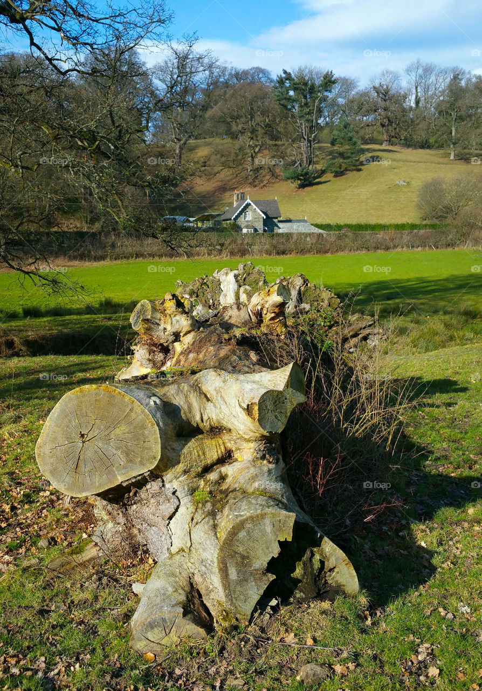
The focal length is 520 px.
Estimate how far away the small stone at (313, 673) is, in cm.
346.3
